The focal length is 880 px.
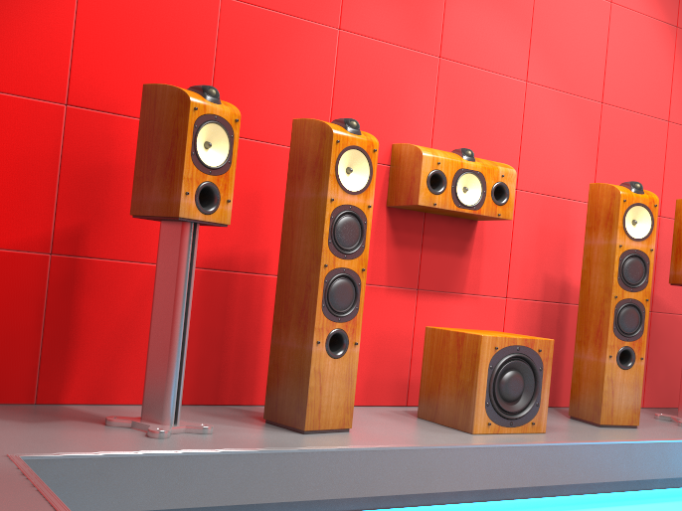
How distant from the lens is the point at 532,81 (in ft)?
13.3

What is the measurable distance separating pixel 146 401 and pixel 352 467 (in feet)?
2.17

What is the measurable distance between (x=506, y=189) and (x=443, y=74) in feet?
1.88

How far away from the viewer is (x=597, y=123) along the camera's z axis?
14.0ft

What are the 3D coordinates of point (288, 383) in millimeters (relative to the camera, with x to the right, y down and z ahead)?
(-172, 423, 2926)

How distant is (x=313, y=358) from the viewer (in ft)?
9.36

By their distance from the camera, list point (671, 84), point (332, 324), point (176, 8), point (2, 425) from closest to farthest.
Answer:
point (2, 425) → point (332, 324) → point (176, 8) → point (671, 84)

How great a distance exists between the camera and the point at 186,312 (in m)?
2.70

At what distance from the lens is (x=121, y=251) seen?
3.11 m

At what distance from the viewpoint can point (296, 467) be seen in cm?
258

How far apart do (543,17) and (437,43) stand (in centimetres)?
64

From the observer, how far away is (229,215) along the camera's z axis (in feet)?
9.01

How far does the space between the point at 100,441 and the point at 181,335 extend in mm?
396

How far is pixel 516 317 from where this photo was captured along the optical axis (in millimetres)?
4026

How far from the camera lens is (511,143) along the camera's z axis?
3991 millimetres

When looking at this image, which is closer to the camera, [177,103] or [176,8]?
[177,103]

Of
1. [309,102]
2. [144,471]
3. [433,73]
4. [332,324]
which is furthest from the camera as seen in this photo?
[433,73]

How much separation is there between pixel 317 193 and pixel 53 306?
0.96 metres

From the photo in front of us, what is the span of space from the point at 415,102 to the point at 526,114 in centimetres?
63

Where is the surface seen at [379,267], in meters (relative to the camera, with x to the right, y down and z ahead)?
(0.16, 0.05, 3.64)

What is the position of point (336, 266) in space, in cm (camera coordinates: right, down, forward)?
(-1, 4, 290)

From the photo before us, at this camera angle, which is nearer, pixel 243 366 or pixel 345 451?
pixel 345 451

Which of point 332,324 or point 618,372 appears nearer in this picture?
point 332,324
